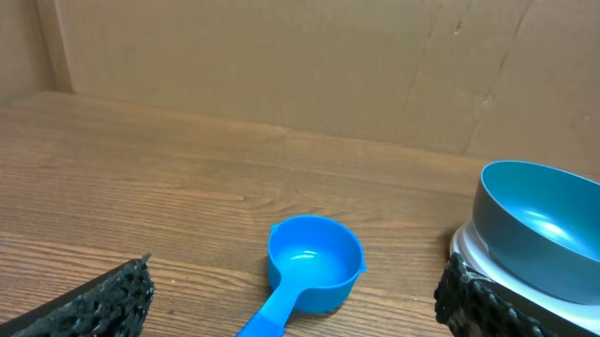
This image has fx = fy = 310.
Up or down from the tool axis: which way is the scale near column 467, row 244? down
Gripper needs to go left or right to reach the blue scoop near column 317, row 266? right
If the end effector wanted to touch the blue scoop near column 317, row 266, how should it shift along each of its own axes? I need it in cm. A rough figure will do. 2 cm right, 15 cm down and 16 cm forward
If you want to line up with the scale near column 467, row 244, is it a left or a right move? right
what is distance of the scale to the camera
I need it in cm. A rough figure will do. 32 cm
